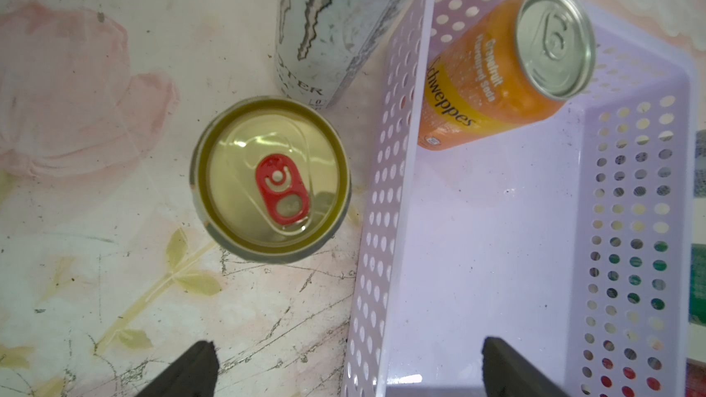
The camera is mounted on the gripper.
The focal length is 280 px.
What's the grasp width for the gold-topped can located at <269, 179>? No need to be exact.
0.06 m or so.
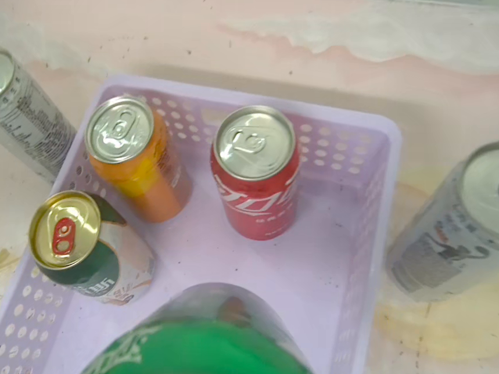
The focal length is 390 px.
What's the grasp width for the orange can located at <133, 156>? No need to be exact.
0.06 m or so.
